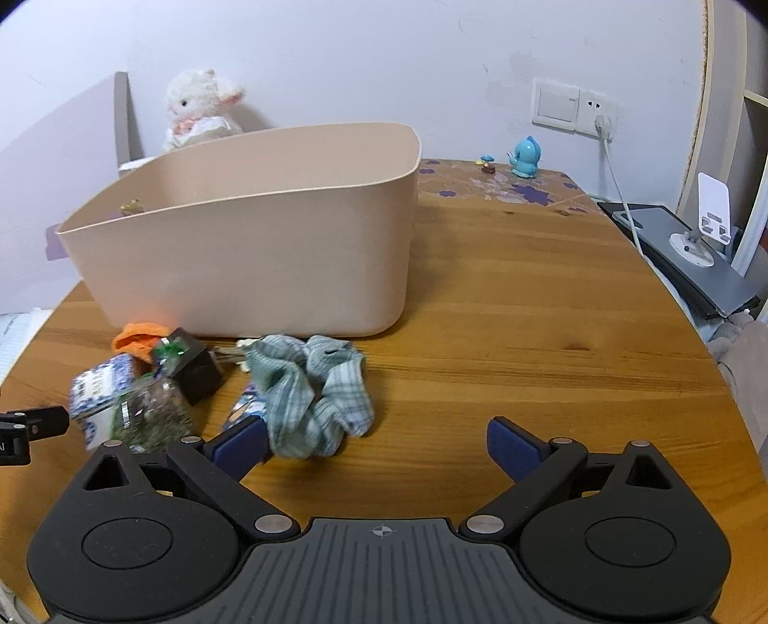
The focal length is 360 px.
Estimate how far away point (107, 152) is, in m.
0.483
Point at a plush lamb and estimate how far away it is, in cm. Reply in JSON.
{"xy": [198, 98], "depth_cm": 42.0}
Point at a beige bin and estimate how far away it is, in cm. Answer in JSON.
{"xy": [283, 230], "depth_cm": 18.6}
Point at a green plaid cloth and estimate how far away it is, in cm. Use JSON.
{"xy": [310, 384], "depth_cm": 19.0}
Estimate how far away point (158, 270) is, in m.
0.208
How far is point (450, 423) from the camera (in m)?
0.202
